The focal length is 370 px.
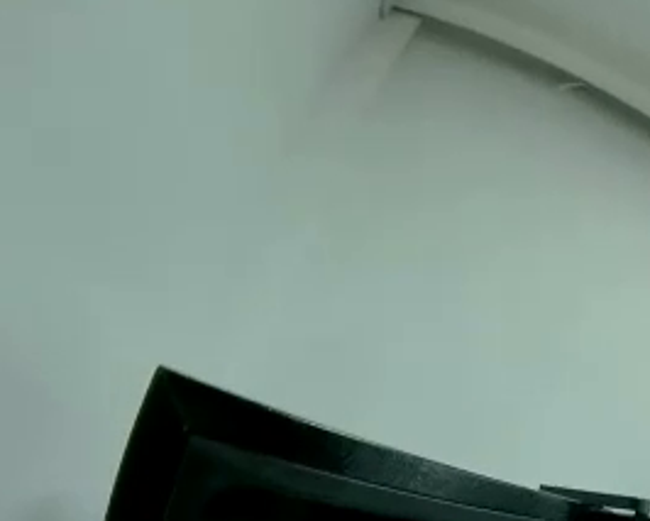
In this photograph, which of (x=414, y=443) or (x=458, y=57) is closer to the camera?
(x=414, y=443)

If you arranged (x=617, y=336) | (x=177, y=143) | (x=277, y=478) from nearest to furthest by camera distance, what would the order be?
(x=277, y=478), (x=177, y=143), (x=617, y=336)

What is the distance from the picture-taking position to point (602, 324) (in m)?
0.866

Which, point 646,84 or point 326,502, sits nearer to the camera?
point 326,502

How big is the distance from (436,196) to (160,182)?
2.416ft

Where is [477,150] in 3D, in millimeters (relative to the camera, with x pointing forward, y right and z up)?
(1155, 477, 379)

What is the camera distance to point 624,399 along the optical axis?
0.760 meters

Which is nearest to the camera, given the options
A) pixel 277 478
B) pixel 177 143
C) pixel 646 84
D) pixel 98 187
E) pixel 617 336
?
pixel 277 478

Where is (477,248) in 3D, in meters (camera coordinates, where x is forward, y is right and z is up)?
(0.998, 0.425, 0.048)

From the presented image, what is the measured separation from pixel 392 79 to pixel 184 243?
949 mm

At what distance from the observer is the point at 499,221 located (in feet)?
3.391

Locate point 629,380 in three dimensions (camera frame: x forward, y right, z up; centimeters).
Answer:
(78.2, 86.3, -30.8)

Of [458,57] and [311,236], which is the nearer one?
[311,236]

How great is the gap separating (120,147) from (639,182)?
154.2 centimetres

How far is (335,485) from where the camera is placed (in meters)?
0.142

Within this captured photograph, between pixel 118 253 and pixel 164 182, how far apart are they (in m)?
0.149

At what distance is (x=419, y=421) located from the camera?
0.805 metres

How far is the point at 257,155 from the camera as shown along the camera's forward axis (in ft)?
3.167

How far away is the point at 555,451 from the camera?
0.727 meters

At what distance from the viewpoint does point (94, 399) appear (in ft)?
1.944

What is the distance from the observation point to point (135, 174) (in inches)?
23.88

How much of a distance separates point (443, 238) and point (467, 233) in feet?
0.252

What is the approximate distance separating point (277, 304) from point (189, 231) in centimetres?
29.0
